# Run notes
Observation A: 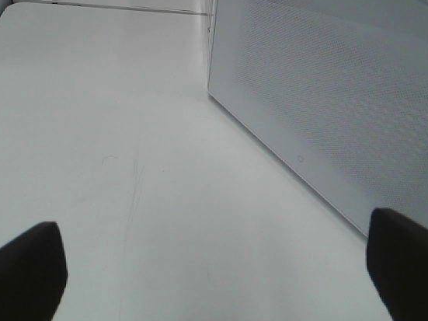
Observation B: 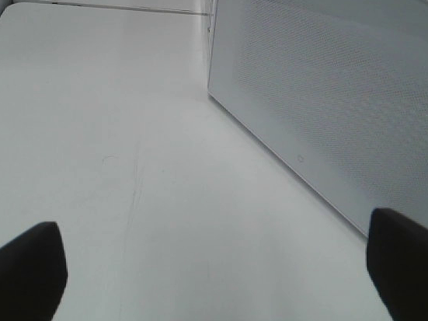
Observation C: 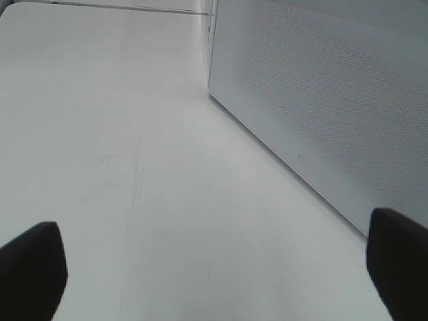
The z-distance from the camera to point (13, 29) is 62.3 centimeters.
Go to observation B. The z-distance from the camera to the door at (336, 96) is 36.5 centimeters.
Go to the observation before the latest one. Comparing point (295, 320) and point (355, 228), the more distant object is point (355, 228).
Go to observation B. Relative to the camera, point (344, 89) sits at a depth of 35.4 centimeters.
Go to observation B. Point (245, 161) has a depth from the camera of 48.3 centimeters.
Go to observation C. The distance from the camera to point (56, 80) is 55.2 centimeters.
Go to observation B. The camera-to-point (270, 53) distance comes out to 41.0 centimeters.
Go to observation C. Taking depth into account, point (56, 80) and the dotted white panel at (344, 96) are 40.2 centimeters apart.
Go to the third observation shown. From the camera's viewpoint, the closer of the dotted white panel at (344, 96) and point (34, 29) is the dotted white panel at (344, 96).
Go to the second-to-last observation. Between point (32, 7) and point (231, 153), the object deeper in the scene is point (32, 7).
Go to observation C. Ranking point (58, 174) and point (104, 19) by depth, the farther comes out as point (104, 19).
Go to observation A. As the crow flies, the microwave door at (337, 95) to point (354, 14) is 7.7 centimeters.
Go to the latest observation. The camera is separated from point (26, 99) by 52.4 centimeters.
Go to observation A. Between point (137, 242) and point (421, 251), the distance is 34.0 centimeters.
